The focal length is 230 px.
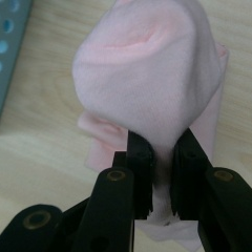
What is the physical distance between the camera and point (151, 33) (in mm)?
92

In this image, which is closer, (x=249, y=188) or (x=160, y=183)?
(x=249, y=188)

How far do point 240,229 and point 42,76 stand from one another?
175 millimetres

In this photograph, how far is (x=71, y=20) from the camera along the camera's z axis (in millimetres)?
177

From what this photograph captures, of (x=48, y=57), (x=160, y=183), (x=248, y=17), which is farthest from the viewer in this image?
(x=48, y=57)

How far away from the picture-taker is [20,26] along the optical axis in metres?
0.174

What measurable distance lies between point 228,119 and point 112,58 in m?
0.114

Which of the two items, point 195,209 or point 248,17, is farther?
point 248,17

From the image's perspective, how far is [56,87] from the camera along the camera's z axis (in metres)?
0.184

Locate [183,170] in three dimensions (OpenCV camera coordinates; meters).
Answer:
(0.019, 0.015, 0.075)

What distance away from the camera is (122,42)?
94 mm

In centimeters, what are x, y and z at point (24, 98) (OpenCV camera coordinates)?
(-8.2, -2.3, 18.9)

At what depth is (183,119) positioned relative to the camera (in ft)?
0.290

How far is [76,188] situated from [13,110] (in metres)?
0.083

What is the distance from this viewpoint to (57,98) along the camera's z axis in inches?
7.29

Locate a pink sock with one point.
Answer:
(151, 79)

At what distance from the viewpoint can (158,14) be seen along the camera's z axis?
9.0 centimetres

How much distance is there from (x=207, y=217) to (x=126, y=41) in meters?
0.072
